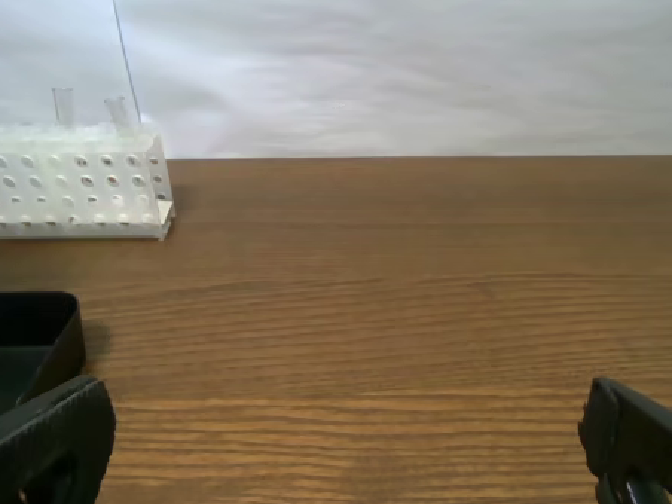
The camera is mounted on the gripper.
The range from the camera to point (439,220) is 20 inches.
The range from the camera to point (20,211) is 17 inches.
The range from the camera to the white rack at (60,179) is 17 inches.
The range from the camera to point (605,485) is 3 inches.
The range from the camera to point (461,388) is 12 inches.
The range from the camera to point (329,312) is 15 inches.
